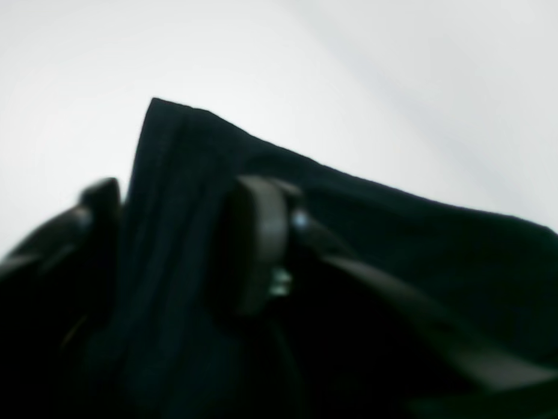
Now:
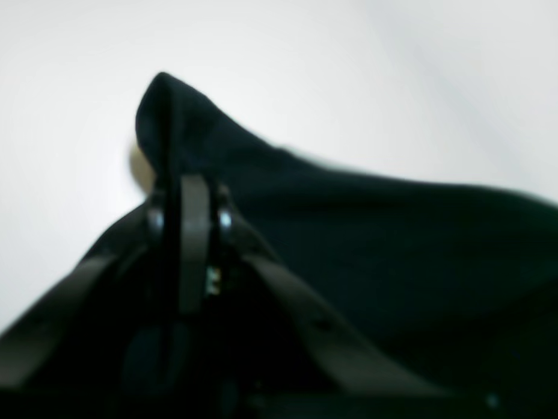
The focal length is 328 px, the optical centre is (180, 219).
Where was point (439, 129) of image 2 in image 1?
[442, 175]
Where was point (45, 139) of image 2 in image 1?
[6, 207]
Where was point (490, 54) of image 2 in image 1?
[495, 89]
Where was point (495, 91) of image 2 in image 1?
[504, 129]
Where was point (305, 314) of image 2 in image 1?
on the gripper
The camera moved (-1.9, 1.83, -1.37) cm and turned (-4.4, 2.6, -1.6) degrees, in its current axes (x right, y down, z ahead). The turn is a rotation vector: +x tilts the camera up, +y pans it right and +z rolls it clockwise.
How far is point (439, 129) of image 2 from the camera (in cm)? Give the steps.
Same point in image 1: (442, 175)
Lens distortion: small
Without the rotation = (442, 175) rotated by (4.4, -2.6, 1.6) degrees = (423, 158)
Disparity in y = 158 - 129 = 29 px
Pixels from centre = 158 - 219 = -61 px
Depth = (focal length * move down - pixels from centre * move ahead) / disparity = (328 * 1.83 - (-61) * (-1.37)) / 29 = (600.24 - 83.57) / 29 = 516.67 / 29 = 17.8 cm
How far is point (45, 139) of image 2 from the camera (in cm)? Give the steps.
Same point in image 1: (6, 207)
Lens distortion: small
Without the rotation = (6, 207) rotated by (4.4, -2.6, 1.6) degrees = (-14, 176)
Disparity in x = -14 - 45 = -59 px
Pixels from centre = -14 - 180 = -194 px
Depth = (focal length * move right - pixels from centre * move ahead) / disparity = (328 * (-1.9) - (-194) * (-1.37)) / (-59) = (-623.2 - 265.78) / (-59) = -888.98 / (-59) = 15.1 cm
